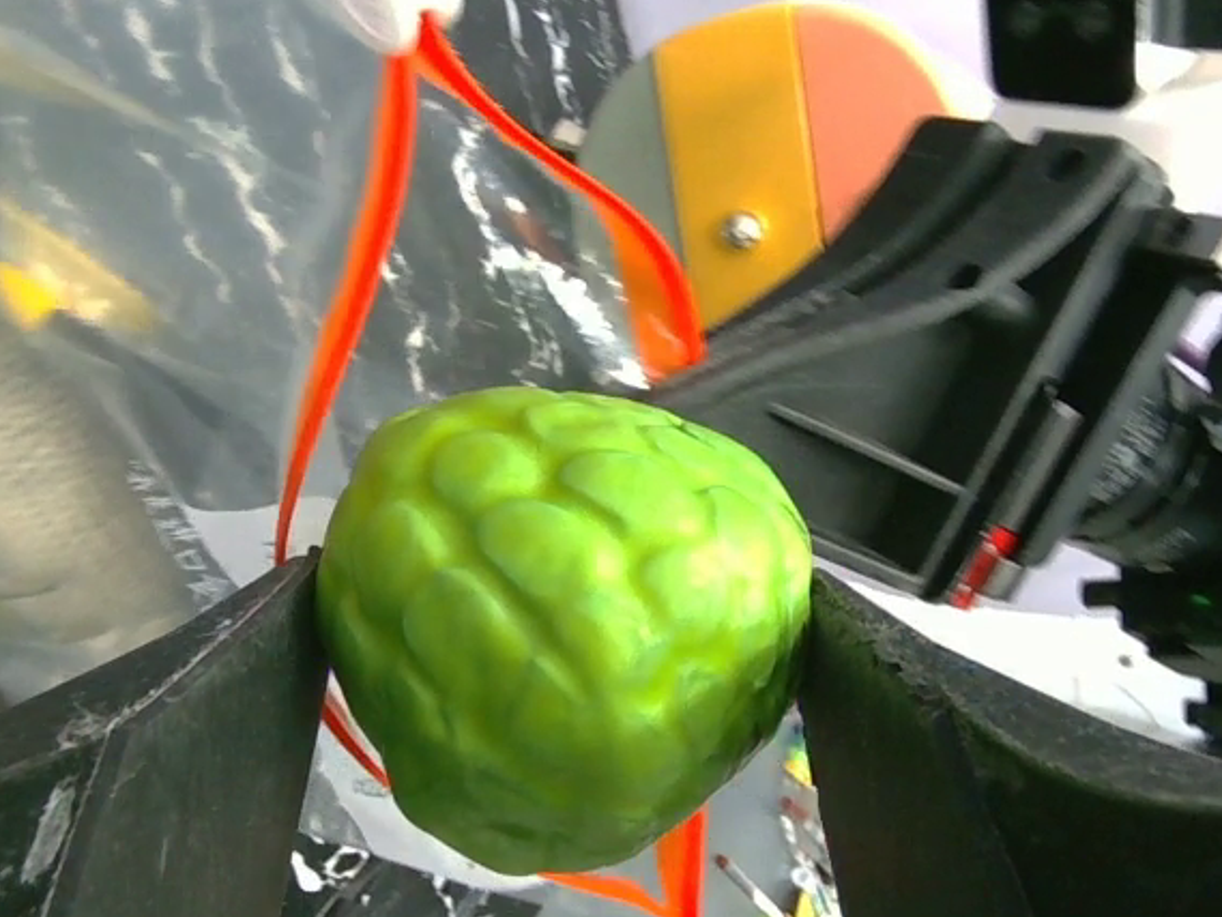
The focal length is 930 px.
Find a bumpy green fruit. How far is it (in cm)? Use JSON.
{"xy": [565, 568], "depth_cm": 10.7}
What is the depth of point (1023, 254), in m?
0.180
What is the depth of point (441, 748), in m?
0.111
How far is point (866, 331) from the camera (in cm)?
17.9
